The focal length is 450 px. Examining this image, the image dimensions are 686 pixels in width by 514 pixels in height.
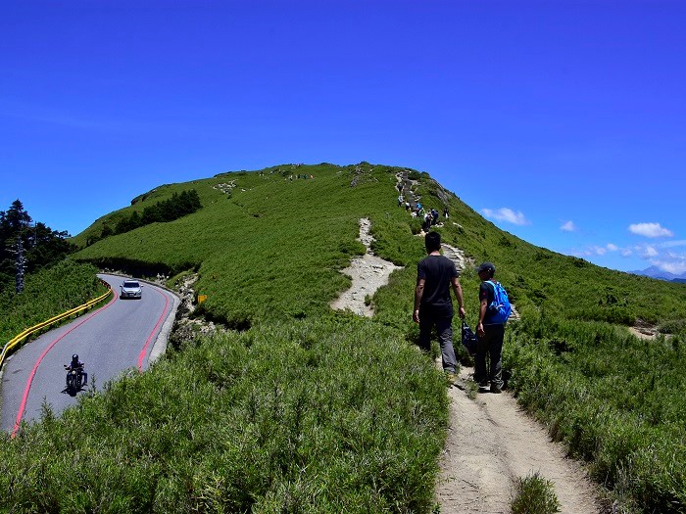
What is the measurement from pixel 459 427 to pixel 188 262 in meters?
61.3

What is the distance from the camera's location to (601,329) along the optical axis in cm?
1665

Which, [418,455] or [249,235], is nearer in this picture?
[418,455]

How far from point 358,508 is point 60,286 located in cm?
6632

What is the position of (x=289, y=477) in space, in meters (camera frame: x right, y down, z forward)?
(-0.54, 2.23, 4.54)

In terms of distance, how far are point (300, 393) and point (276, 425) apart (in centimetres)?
100

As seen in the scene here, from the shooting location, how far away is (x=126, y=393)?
7.46 m

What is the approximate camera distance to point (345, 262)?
2575cm

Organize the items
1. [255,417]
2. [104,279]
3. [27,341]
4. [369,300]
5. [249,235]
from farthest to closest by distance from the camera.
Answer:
[104,279], [249,235], [27,341], [369,300], [255,417]

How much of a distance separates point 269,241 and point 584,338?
28930 mm

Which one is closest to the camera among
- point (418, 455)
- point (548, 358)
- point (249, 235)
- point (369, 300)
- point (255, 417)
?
point (418, 455)

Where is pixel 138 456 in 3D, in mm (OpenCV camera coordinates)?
(-2467, 2417, 5471)

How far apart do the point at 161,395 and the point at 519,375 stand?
22.5 feet

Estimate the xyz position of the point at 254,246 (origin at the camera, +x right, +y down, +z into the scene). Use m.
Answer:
(-8.02, -0.98, 40.75)

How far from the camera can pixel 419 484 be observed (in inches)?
179

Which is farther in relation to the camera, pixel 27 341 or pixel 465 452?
pixel 27 341

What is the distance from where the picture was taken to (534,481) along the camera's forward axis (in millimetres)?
4715

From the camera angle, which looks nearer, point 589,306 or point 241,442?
point 241,442

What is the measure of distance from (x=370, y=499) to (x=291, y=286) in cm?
1922

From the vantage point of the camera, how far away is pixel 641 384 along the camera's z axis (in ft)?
36.8

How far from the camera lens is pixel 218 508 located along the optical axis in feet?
13.4

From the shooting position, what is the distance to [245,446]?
4.74 metres

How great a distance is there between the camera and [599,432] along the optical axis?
232 inches
